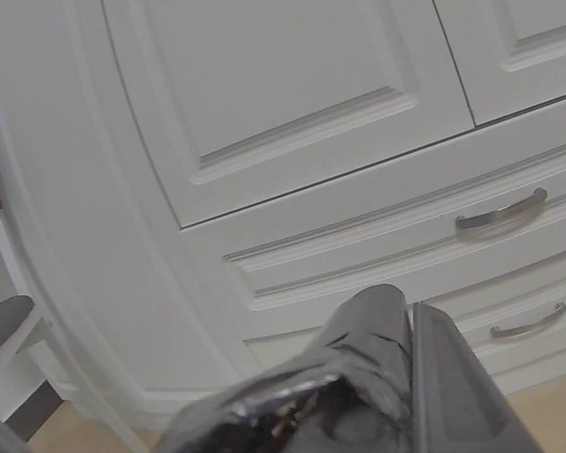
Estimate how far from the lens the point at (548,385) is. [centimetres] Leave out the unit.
42
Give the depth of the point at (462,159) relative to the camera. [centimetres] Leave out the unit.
31
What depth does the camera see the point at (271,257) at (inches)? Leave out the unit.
17
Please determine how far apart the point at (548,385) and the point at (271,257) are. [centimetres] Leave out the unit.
47
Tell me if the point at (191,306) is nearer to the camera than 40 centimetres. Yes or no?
no
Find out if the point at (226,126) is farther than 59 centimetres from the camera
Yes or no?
no
